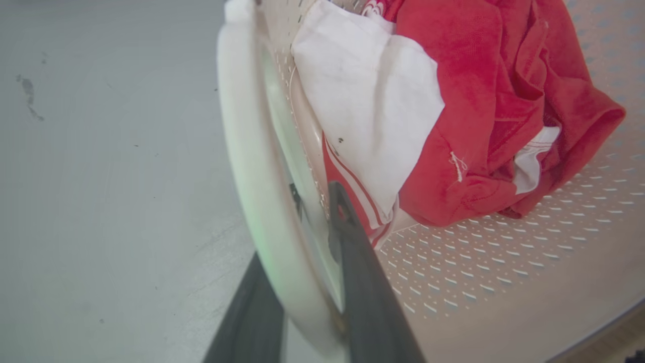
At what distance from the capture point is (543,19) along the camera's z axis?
0.199 metres

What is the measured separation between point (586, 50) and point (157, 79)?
39.4 cm

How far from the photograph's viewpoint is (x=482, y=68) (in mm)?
190

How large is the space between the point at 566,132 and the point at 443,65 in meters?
0.128

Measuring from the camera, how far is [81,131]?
21.2 centimetres

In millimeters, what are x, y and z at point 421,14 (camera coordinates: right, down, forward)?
(80, -128, 196)

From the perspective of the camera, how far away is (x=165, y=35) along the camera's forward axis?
8.57 inches

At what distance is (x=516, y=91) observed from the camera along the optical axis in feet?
0.662

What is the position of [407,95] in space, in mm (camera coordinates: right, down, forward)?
(66, -60, 189)

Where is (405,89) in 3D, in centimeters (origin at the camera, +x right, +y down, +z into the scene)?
(6.4, -6.4, 18.9)

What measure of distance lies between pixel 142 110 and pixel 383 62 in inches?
8.37

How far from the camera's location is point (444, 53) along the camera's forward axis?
19.3 centimetres

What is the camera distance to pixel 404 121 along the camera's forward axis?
7.55 inches

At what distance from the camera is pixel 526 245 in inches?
7.33

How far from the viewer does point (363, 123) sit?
0.197 metres

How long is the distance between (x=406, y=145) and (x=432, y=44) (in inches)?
3.28

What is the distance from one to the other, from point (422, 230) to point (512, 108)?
12.9 centimetres

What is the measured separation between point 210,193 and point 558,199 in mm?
310
